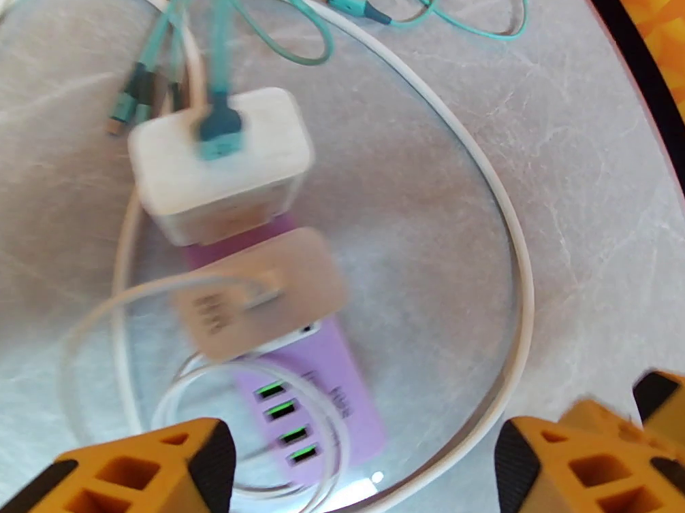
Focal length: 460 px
If the image were rotated 90 degrees counterclockwise, would the purple power strip be above or below the white adapter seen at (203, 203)?
Options: above | below
Answer: above
If the white adapter should be pushed away from the purple power strip, do the fingers go on its right or left side in the camera image?
Options: right | left
Answer: right
